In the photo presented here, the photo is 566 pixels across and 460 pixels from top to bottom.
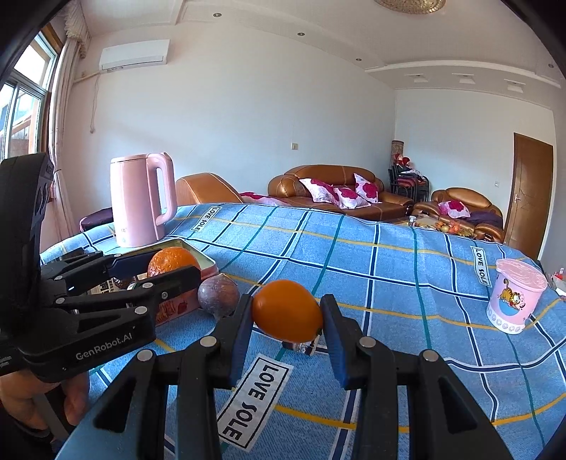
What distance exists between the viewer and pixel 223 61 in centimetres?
181.8

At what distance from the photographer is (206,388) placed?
5.3cm

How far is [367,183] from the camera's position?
2.960 meters

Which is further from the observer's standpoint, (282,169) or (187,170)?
(282,169)

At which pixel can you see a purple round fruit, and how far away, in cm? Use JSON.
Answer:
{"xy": [218, 294], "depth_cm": 22.6}

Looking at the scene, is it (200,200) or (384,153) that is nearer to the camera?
(200,200)

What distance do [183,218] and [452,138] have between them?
4367 mm

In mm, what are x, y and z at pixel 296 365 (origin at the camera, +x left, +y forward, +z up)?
(-10, 183, -115)

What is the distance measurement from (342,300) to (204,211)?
41.1 cm

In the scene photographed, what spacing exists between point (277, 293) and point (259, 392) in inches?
4.44

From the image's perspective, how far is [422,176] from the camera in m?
3.286

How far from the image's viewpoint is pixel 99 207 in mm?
1654

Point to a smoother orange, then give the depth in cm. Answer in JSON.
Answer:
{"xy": [287, 309], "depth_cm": 10.4}

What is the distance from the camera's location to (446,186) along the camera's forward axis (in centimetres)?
305.8

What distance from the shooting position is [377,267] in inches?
13.36

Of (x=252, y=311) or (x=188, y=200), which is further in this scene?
(x=188, y=200)

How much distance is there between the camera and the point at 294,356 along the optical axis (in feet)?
0.636

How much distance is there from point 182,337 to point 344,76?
3.971 m

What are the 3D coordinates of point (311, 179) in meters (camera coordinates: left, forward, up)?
(-0.305, 2.441, 0.745)
